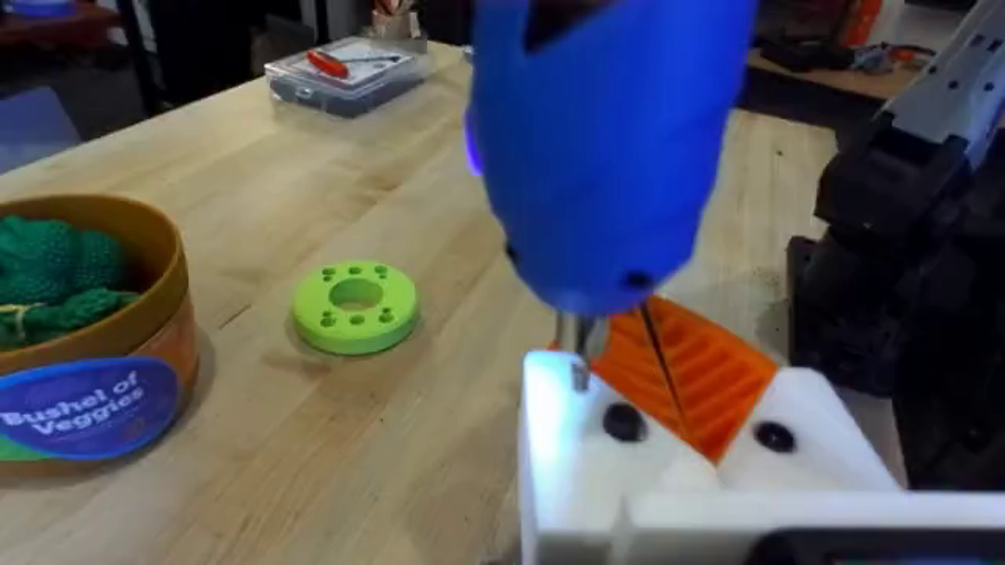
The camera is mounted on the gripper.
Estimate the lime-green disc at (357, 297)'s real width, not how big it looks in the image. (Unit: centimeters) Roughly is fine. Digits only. 8
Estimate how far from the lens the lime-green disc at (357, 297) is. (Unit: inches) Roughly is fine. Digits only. 17
